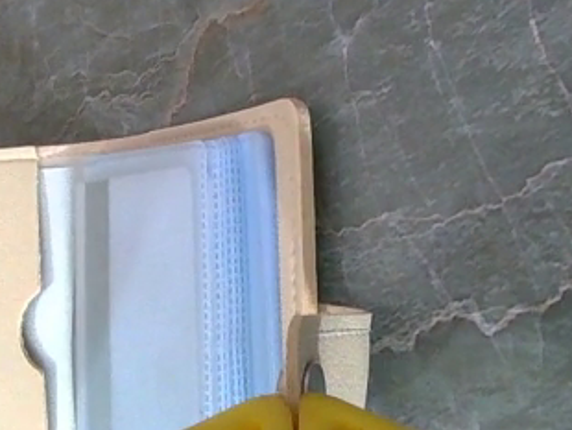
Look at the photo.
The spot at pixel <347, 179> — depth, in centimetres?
14.5 cm.
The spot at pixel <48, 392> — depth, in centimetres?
19.5 cm.
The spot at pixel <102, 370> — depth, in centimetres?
18.4 cm.
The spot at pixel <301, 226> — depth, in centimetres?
14.4 cm.
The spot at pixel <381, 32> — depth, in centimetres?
13.9 cm.
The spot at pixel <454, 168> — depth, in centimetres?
12.8 cm.
